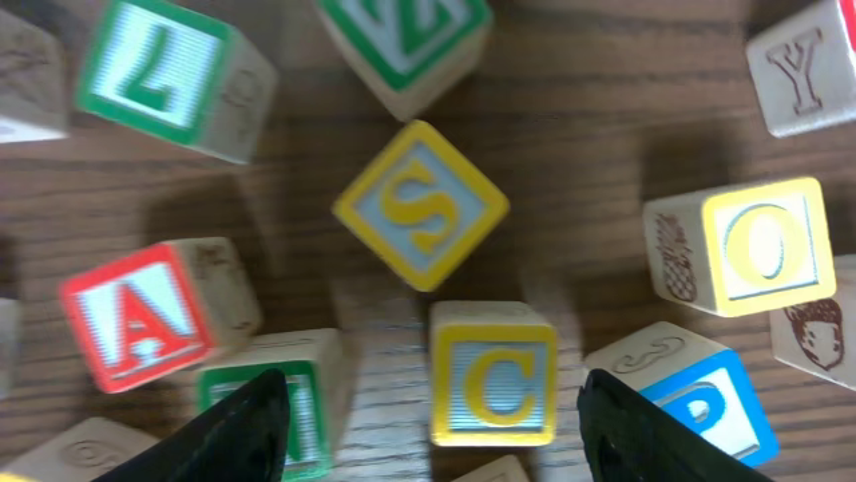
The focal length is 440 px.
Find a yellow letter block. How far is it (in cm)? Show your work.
Pixel: (423, 206)
Edge pixels: (373, 162), (469, 251)
Apparent size = sqrt((469 - 373)^2 + (251 - 162)^2) = 131 px
Physical size ≈ 3.0 cm
Distance from the camera = focal length * physical size / apparent size = 440 * 3.0 / 131 = 10.1 cm
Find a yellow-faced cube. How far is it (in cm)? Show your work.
Pixel: (491, 335)
Edge pixels: (432, 373), (555, 373)
Apparent size = 555 - 432 = 123 px
Physical size ≈ 2.9 cm
Distance from the camera = focal length * physical size / apparent size = 440 * 2.9 / 123 = 10.4 cm
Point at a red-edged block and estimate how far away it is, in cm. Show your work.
Pixel: (162, 308)
Edge pixels: (140, 252), (184, 367)
Apparent size = sqrt((184 - 140)^2 + (367 - 252)^2) = 123 px
Physical size ≈ 2.9 cm
Distance from the camera = focal length * physical size / apparent size = 440 * 2.9 / 123 = 10.4 cm
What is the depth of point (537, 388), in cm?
10.3
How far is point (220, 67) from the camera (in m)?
0.099
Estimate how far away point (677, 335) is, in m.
0.121
